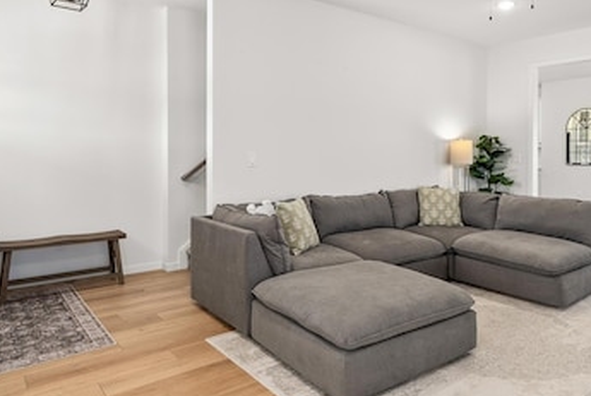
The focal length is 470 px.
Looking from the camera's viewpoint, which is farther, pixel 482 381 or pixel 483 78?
pixel 483 78

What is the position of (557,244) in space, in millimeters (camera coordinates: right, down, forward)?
(2270, 399, 3743)

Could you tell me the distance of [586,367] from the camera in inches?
101

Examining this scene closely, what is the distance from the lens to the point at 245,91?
14.1 ft

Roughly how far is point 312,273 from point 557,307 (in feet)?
6.68

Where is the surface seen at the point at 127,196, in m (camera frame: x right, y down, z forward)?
(-1.68, -0.04, 5.13)

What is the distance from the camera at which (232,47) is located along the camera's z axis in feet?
13.8

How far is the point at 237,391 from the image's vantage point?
8.57 feet

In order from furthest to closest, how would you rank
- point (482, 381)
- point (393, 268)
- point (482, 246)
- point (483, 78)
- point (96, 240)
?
point (483, 78), point (96, 240), point (482, 246), point (393, 268), point (482, 381)

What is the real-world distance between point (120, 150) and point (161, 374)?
2847mm

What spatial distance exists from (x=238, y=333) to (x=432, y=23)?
405 cm

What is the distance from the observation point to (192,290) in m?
4.01

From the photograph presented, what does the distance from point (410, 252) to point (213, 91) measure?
221 cm

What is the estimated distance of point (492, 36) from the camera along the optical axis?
18.8 feet

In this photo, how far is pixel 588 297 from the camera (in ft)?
12.2

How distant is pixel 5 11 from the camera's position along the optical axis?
4463 millimetres

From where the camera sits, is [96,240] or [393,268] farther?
[96,240]

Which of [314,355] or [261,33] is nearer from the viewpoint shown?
[314,355]

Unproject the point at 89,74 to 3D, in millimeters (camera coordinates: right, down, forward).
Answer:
(-1967, -1230, 4864)

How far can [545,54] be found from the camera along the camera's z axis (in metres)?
5.52

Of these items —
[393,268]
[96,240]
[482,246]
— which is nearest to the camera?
[393,268]

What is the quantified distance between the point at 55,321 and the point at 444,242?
10.6 ft

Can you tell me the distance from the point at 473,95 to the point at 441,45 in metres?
0.92
